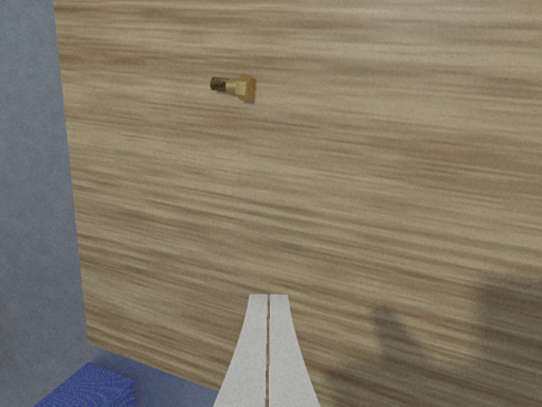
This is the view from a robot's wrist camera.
What's the z-distance of the bolt located at x=233, y=86 from the camera? roughly 30.2 centimeters
How far apart are the bolt located at x=233, y=86 and point x=173, y=354 in real space, point to point? roughly 26.9 centimeters
Where along the depth axis is point x=527, y=5, counting from the camera? roughly 23.5 centimeters
From this vantage point, how far off is point x=68, y=300? roughly 187.3 centimeters
